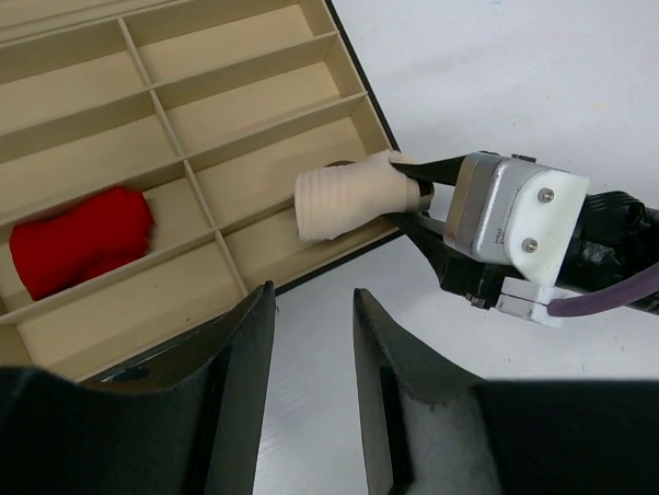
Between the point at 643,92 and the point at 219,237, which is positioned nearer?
the point at 219,237

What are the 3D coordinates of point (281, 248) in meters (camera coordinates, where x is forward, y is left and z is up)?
(0.376, 0.042, 0.000)

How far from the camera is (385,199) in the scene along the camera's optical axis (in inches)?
11.69

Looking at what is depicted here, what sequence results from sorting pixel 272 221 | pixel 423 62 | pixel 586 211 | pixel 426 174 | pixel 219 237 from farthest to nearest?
pixel 423 62 → pixel 272 221 → pixel 219 237 → pixel 426 174 → pixel 586 211

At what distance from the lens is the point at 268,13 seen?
1.284 feet

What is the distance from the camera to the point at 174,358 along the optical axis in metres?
0.084

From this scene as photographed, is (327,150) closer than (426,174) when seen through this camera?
No

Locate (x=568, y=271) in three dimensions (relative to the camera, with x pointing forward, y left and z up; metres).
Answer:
(0.230, -0.129, -0.013)

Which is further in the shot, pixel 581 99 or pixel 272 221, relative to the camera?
pixel 581 99

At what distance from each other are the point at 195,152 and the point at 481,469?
324 millimetres

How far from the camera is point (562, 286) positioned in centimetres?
24.2

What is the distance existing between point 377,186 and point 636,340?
0.395 meters

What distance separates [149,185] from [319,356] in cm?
20.2

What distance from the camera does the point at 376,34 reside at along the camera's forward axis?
1.404ft

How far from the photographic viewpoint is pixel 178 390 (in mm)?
61

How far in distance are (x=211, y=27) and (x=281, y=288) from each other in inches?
9.43

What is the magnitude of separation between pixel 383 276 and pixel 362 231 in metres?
0.059

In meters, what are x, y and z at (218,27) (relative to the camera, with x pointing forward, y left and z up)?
(0.377, 0.099, 0.195)

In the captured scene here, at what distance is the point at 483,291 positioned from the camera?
0.558ft

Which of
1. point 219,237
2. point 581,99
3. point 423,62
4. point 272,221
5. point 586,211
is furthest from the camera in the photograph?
point 581,99

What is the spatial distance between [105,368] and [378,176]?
241 mm

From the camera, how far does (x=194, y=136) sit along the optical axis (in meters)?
0.363

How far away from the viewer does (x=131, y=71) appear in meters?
0.347
